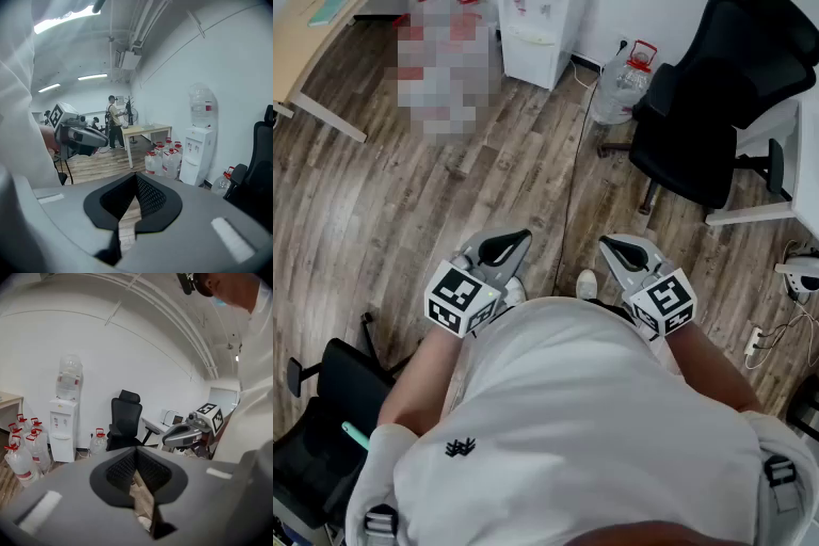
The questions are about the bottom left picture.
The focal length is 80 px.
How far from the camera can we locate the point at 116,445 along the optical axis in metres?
1.031

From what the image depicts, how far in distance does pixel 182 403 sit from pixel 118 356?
181.8 cm

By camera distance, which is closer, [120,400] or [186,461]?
[186,461]

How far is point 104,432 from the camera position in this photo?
3.930 feet

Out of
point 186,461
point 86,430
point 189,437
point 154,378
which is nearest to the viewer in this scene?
point 186,461

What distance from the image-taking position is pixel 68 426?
28.82 inches

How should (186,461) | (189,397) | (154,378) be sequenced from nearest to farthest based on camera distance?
(186,461) < (154,378) < (189,397)

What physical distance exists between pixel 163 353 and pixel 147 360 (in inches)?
17.81

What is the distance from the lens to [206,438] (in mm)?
183

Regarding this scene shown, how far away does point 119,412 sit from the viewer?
1157 millimetres

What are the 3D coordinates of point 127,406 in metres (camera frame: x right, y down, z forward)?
(-0.133, -0.053, 1.209)

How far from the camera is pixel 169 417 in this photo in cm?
145.4

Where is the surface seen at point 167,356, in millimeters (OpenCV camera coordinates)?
(646, -1106, 1445)

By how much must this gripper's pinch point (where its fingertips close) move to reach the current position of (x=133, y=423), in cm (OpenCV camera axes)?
(-5.0, 16.5, 116.2)

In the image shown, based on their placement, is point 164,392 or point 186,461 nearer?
point 186,461

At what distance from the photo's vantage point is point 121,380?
3.781ft

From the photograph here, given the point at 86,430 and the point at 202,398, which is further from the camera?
the point at 202,398

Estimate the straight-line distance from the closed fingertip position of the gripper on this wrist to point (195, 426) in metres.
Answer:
0.203

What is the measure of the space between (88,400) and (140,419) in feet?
3.035

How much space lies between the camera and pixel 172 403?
5.761ft

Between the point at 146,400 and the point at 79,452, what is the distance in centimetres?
147.6

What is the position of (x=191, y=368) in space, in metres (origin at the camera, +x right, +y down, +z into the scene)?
(1.589, -1.167, 1.909)

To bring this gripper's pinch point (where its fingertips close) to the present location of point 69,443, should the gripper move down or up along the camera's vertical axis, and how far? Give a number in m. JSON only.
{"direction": "down", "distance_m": 0.361}

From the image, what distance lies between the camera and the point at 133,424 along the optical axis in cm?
128.0

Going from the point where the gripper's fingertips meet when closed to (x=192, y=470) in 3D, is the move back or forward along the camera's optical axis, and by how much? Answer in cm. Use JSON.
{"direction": "back", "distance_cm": 6.0}

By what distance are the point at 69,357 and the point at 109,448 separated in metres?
1.290

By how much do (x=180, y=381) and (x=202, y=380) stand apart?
153.0cm
